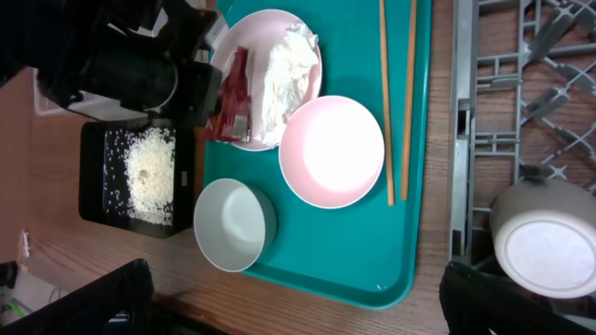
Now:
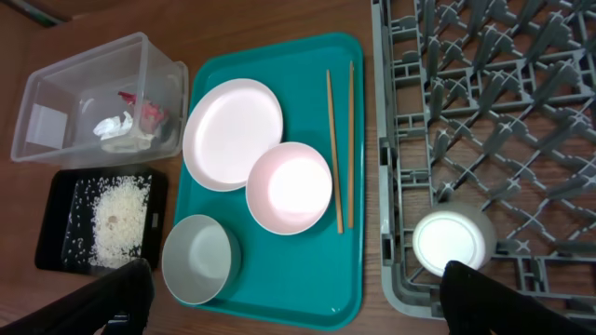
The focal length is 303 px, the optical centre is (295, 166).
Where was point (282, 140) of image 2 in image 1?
[321, 93]
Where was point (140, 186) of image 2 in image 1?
[166, 139]
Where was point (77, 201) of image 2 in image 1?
[109, 153]
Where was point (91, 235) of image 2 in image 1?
[126, 188]
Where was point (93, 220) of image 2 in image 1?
[126, 173]
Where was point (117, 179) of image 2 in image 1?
[143, 131]
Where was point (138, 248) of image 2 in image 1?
[171, 205]
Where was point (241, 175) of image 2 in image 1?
[273, 131]
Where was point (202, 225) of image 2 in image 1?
[233, 188]
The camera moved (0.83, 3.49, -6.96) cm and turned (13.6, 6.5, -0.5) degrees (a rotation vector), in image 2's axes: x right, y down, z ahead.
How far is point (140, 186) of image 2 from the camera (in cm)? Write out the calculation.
Same point in image 1: (166, 139)
Lens distortion: small
Without the rotation = (166, 139) rotated by (-13.6, -6.5, 0.5) degrees = (122, 211)
Shift in y = 211 − 186 = 25 px
Pixels from centre = 211 − 166 = 45 px
Depth = (focal length × move down − pixels from centre × move ahead) ÷ shift = (303 × 3.49 − 45 × (-6.96)) ÷ 25 = (1057.47 − (-313.2)) ÷ 25 = 1370.67 ÷ 25 = 54.8 cm
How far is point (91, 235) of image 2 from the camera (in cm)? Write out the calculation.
Same point in image 1: (126, 188)
Lens distortion: small
Without the rotation = (126, 188) rotated by (-13.6, -6.5, 0.5) degrees = (67, 266)
Shift in y = 266 − 235 = 31 px
Pixels from centre = 266 − 166 = 100 px
Depth = (focal length × move down − pixels from centre × move ahead) ÷ shift = (303 × 3.49 − 100 × (-6.96)) ÷ 31 = (1057.47 − (-696)) ÷ 31 = 1753.47 ÷ 31 = 56.6 cm
